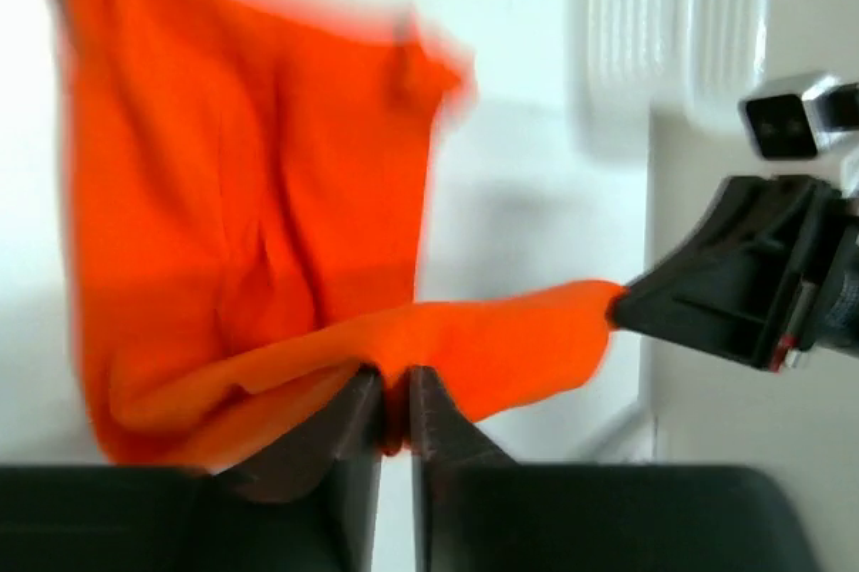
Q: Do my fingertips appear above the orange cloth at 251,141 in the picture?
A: No.
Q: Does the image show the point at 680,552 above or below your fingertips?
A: In the image, the point at 680,552 is below the fingertips.
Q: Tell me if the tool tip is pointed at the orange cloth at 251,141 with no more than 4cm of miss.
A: No
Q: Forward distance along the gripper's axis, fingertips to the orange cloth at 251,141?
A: 15.0cm along the approach axis.
